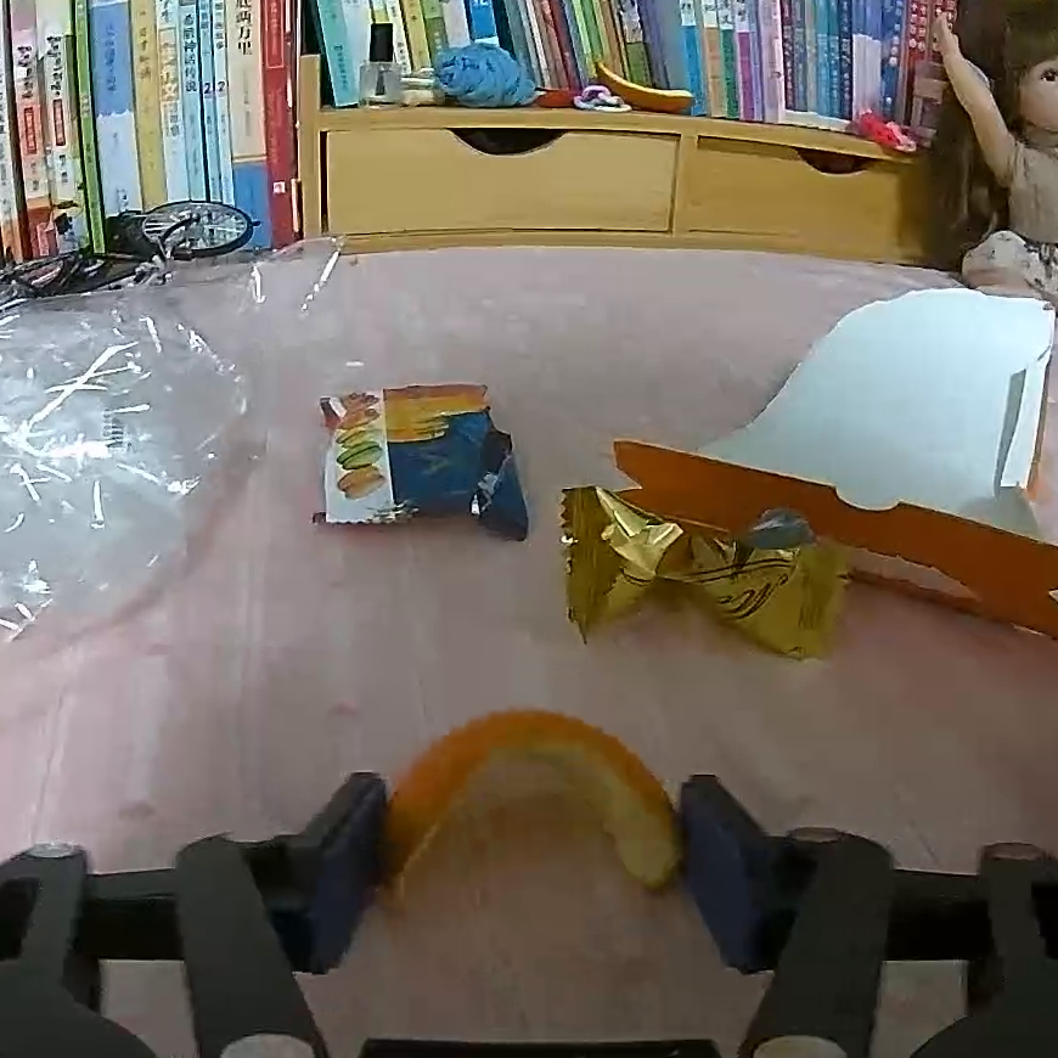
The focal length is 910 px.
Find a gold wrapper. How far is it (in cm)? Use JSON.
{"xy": [777, 596], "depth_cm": 20.6}
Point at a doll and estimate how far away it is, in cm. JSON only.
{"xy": [1047, 168], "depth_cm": 51.2}
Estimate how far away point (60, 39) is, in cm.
44.9
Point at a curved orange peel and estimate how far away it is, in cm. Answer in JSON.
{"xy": [602, 772], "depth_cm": 14.7}
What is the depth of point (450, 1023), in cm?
13.4
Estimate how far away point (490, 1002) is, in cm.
13.8
